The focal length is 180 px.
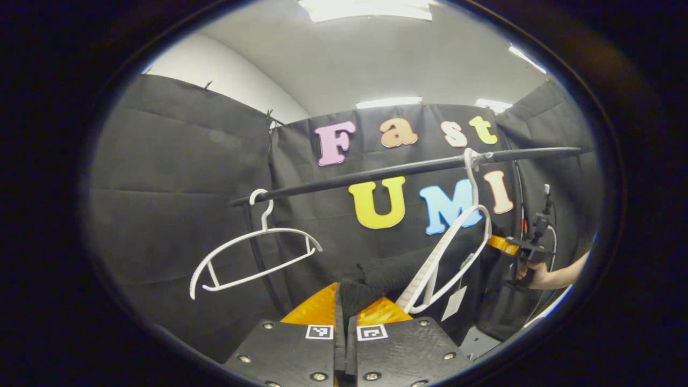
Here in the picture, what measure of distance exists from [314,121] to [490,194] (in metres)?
1.27

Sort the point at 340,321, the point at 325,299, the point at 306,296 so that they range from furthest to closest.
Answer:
the point at 306,296 → the point at 325,299 → the point at 340,321

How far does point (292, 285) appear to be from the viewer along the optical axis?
3.075 feet

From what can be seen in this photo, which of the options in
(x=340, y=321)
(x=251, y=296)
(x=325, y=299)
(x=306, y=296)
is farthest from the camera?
(x=306, y=296)

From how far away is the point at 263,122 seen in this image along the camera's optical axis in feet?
3.67

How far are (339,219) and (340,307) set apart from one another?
2.818 feet

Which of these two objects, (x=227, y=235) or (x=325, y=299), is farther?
(x=227, y=235)

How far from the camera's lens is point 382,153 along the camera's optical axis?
1.00 metres

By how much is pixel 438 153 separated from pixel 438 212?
37.8 cm

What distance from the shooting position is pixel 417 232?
829mm

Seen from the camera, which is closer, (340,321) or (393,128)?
(340,321)

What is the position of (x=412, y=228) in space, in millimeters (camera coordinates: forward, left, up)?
(839, -368, -194)

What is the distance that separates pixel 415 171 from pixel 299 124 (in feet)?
3.75

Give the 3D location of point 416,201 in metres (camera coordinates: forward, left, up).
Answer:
(0.851, -0.389, -0.037)

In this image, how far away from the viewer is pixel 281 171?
1079mm

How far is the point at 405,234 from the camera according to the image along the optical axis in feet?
2.77

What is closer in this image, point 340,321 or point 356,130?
point 340,321

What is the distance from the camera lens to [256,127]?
103.8 centimetres

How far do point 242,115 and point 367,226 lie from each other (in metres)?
1.16

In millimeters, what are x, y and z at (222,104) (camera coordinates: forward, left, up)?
(733, 762, 659)

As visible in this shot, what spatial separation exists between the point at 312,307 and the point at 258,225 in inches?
36.80

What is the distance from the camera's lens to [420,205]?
2.758ft

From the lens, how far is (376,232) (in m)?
0.88
